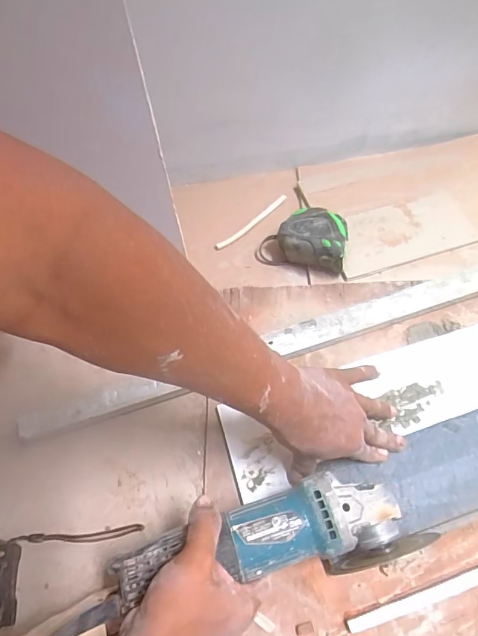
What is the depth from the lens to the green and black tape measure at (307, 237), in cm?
57.2
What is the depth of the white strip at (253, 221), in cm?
62.4
